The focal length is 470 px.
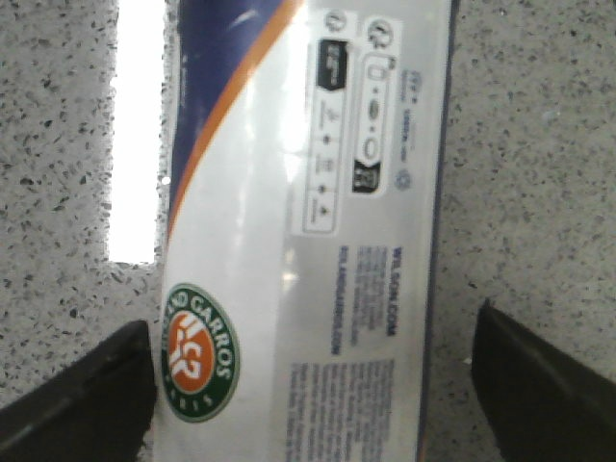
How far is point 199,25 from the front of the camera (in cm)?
8.9

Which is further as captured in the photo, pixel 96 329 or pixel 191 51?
pixel 96 329

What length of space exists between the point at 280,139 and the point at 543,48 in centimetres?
14.2

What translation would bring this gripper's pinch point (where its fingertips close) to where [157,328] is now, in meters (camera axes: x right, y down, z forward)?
(-0.054, 0.006, 0.049)

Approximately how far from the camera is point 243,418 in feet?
0.288

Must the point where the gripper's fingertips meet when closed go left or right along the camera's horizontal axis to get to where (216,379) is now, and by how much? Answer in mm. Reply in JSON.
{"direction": "left", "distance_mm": 20}

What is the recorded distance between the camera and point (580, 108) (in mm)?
182

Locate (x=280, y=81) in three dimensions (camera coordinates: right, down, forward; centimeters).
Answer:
(-0.4, -2.4, 8.4)

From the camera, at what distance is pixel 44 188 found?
0.159 meters

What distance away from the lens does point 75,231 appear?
0.161 m

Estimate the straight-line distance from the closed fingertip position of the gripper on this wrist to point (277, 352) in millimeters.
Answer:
33

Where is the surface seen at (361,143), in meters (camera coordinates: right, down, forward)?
(0.010, -0.014, 0.087)

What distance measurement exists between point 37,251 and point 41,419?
0.331 feet

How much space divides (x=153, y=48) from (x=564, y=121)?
152 mm

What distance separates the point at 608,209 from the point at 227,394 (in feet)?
0.553

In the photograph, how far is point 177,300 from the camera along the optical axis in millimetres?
92

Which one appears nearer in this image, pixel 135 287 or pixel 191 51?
pixel 191 51

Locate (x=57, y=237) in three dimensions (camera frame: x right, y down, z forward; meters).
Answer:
(-0.083, 0.006, 0.160)

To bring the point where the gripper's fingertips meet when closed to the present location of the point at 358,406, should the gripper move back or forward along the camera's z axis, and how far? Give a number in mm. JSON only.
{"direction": "back", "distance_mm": 27}

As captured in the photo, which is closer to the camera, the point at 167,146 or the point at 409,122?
the point at 409,122

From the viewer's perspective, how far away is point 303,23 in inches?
3.27

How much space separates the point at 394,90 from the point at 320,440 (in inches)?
2.59

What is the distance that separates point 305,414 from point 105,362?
4.0 centimetres

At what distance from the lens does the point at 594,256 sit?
186 millimetres

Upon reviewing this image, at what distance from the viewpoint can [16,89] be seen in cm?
15.6
